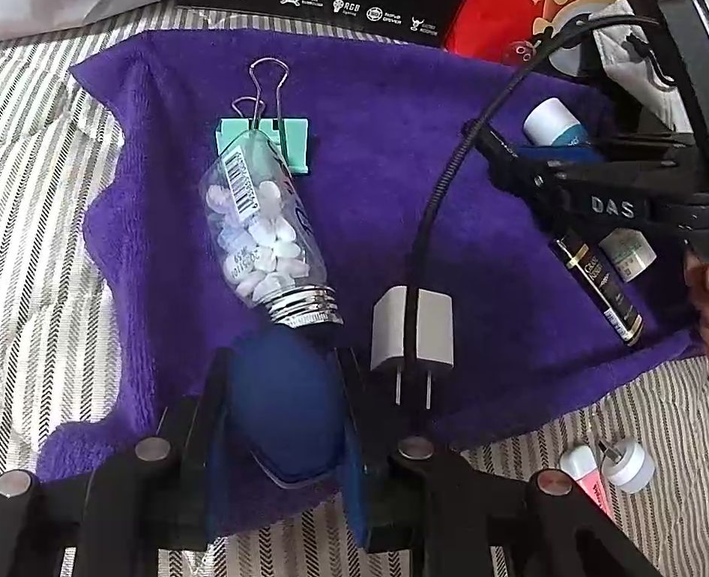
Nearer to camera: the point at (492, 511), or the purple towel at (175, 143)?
the point at (492, 511)
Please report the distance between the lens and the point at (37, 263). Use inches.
approx. 6.2 in
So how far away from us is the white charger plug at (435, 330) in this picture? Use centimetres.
approx. 16.9 cm
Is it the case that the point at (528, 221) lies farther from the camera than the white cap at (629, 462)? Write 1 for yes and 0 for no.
1
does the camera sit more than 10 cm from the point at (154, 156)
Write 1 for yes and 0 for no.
1
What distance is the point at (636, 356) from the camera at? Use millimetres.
approx. 191 mm
